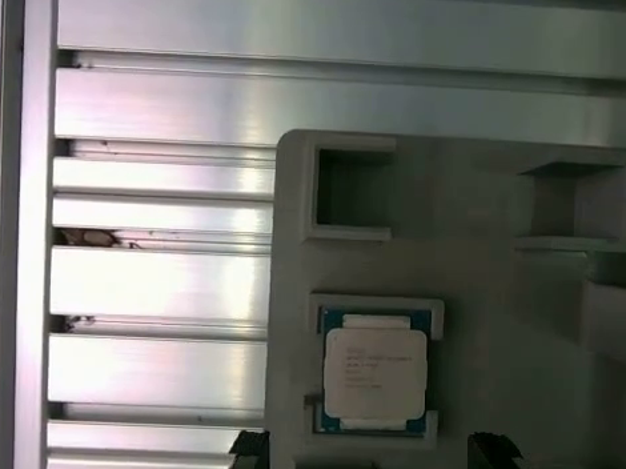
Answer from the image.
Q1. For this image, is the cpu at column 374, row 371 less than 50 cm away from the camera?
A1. Yes.

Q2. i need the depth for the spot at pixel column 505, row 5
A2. 24 cm.

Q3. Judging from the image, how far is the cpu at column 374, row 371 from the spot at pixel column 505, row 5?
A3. 17 cm.

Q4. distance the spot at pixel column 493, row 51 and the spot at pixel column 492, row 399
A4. 16 cm.

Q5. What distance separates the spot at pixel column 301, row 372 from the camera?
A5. 23 cm.

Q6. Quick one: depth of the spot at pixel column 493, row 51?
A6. 24 cm.

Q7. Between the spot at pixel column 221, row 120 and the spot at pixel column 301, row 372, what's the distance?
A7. 12 cm.

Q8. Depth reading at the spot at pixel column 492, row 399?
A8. 23 cm.

